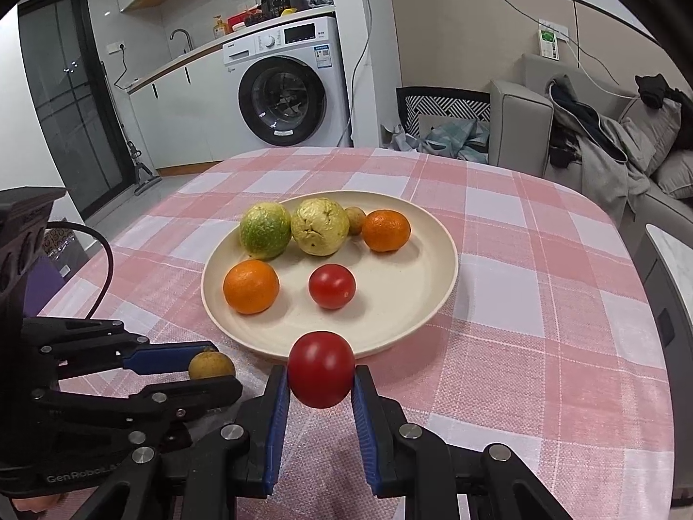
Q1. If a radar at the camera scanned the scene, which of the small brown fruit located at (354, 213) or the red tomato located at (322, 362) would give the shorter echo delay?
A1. The red tomato

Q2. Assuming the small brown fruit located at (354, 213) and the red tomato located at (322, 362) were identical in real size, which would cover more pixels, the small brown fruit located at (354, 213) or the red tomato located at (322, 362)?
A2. The red tomato

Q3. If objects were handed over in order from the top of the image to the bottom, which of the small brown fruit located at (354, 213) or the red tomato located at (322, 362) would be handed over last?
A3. The red tomato

